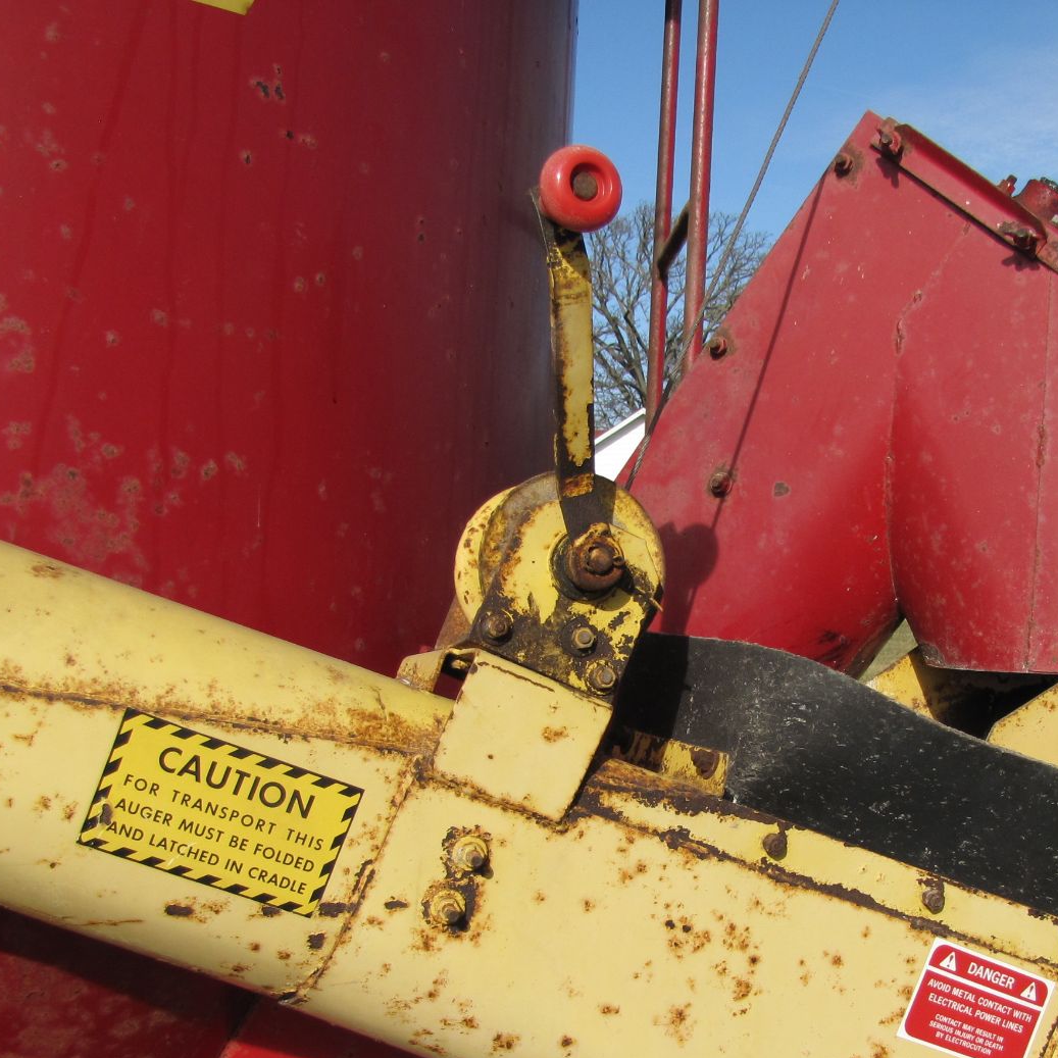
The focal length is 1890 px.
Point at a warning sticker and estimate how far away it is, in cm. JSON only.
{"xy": [219, 813], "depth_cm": 136.4}
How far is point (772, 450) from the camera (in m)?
1.92
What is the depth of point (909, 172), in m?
1.86
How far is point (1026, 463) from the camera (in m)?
1.81
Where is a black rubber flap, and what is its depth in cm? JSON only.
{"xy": [892, 774], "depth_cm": 159.5}
